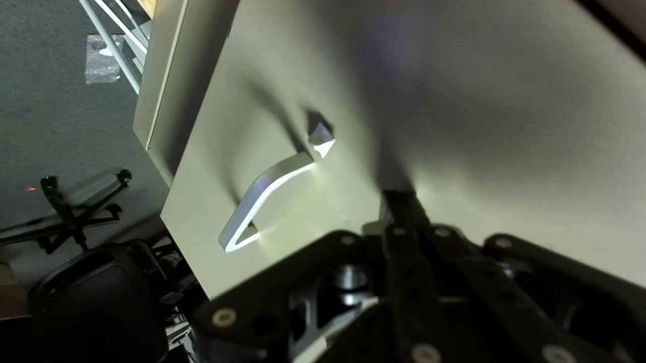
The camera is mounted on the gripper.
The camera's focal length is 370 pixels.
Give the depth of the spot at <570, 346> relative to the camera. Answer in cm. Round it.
7 cm
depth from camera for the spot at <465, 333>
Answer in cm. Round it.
9 cm
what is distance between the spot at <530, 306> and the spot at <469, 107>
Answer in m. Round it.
0.08 m
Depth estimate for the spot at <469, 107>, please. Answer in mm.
141 mm
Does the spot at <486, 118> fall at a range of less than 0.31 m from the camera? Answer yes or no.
Yes
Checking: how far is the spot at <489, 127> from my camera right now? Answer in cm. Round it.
14 cm
